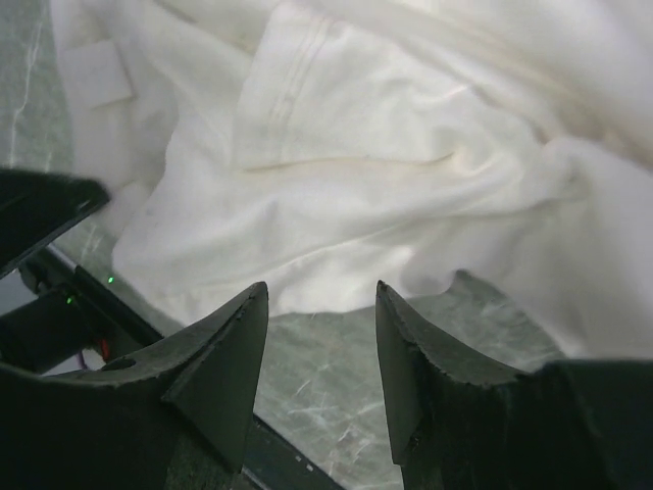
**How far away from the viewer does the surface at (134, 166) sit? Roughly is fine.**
27 centimetres

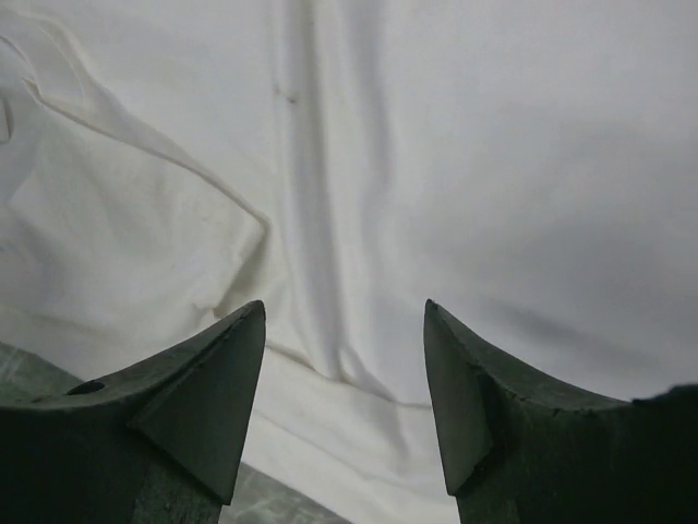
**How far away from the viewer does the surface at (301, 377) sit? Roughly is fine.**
26 centimetres

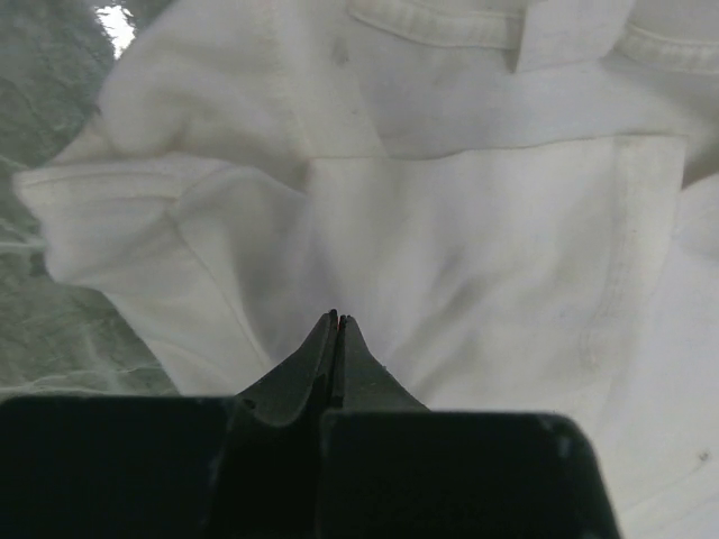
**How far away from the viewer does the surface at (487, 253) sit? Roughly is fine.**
17 centimetres

